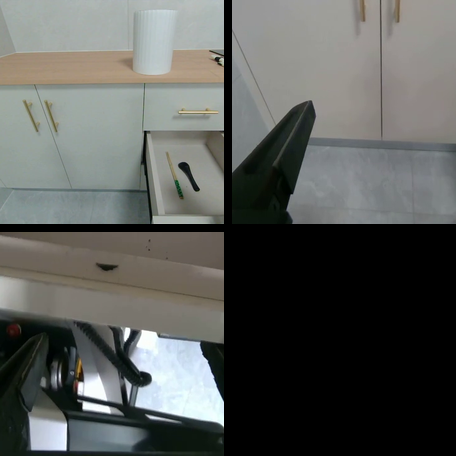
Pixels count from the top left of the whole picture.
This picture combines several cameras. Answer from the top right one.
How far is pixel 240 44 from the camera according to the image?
67.4cm

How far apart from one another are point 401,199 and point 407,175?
0.361 feet

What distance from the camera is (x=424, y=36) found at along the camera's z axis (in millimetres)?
549

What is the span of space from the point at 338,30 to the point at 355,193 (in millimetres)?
586

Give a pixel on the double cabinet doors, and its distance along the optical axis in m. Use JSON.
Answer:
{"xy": [380, 60], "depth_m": 0.624}

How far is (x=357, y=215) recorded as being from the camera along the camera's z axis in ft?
2.516

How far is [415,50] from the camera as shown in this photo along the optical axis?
0.580 m

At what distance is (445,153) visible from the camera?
0.889 metres

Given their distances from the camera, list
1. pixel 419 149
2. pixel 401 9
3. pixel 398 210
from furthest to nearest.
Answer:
pixel 419 149
pixel 398 210
pixel 401 9

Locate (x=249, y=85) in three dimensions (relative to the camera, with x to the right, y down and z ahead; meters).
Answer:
(-0.307, -0.085, 0.776)

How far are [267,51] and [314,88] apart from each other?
172mm

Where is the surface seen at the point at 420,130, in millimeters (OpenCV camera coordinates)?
(288, 70, 788)

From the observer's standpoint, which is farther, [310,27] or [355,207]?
[355,207]

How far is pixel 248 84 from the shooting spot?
772 mm

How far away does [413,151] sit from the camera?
0.932 m

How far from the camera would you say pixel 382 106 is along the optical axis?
739 millimetres

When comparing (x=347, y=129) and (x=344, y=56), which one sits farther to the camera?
(x=347, y=129)

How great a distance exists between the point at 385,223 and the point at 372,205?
85mm
